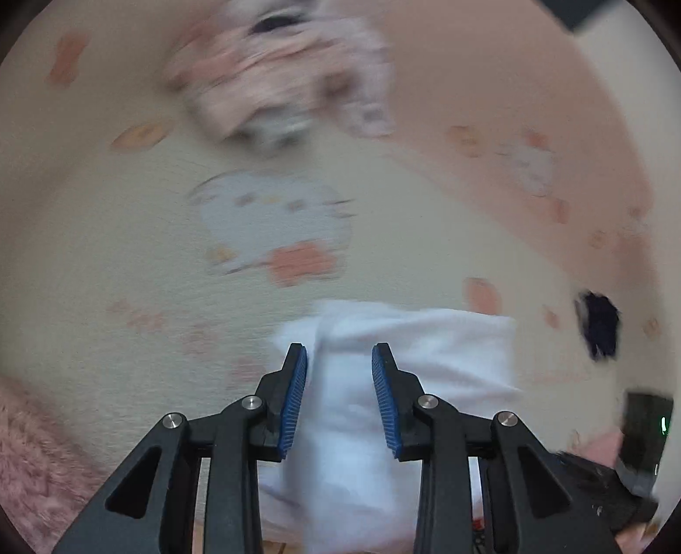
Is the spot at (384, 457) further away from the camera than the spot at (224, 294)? no
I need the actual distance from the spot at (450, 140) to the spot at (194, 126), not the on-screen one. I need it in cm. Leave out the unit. 37.5
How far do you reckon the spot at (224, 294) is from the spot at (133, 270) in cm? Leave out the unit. 7.0
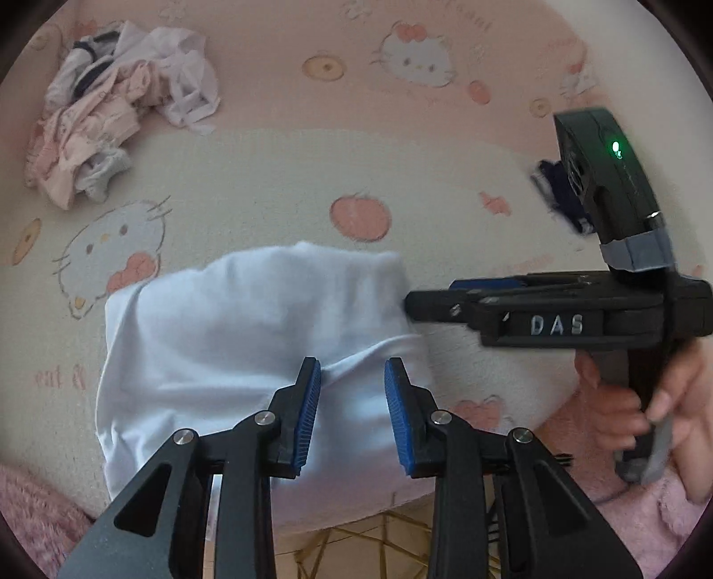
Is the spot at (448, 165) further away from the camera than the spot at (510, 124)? no
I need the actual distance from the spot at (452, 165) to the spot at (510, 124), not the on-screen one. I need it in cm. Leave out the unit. 31.4
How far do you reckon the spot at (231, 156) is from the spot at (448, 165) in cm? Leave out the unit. 24.3
